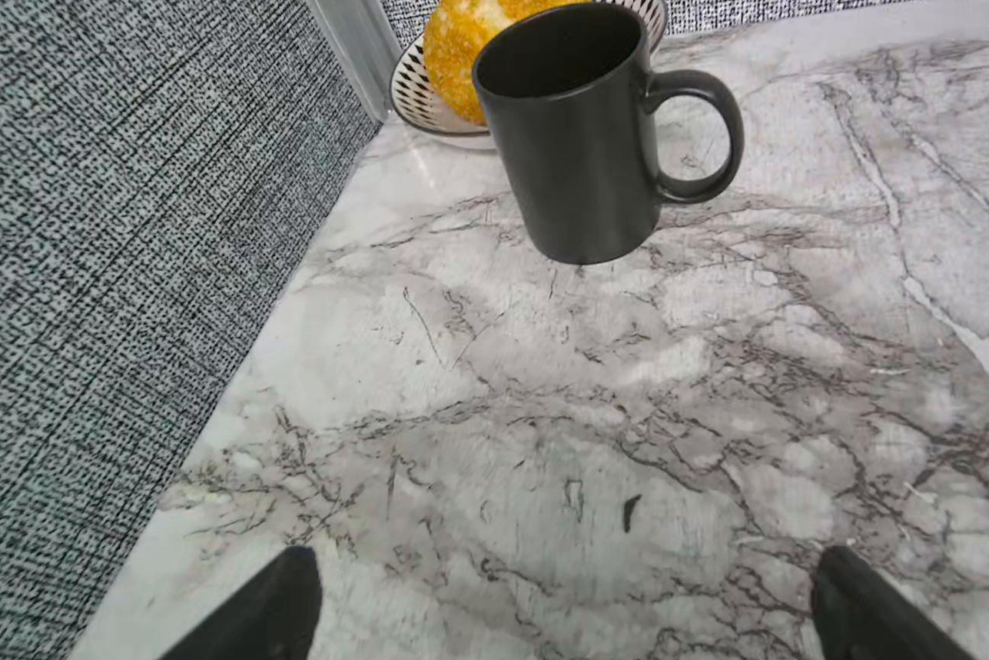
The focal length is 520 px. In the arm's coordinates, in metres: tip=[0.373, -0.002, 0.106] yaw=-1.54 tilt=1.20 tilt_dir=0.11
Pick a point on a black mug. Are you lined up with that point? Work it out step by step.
Black mug: at (583, 142)
Spot straight below the gripper: (620, 655)
Gap right in the image ~ 0.006 m, after correcting for the viewing angle (in raw pixels, the point is left of the landing spot)
Gap up in the image ~ 0.167 m
Image right, in the arm's axes = (cos(yaw), sin(yaw)) = (cos(-1.54), sin(-1.54)) = (0.031, -1.000)
Image up, in the arm's axes = (-sin(yaw), cos(yaw)) = (1.000, 0.031)
Move = gap right * image right + gap up * image up = 0.006 * (0.031, -1.000) + 0.167 * (1.000, 0.031) = (0.167, -0.001) m
Goal = tip + move = (0.373, -0.002) + (0.167, -0.001) = (0.540, -0.003) m
Length of the move = sqrt(0.167**2 + (-0.001)**2) = 0.167 m
Lined up (within 0.02 m)? 0.167 >= 0.02, so no
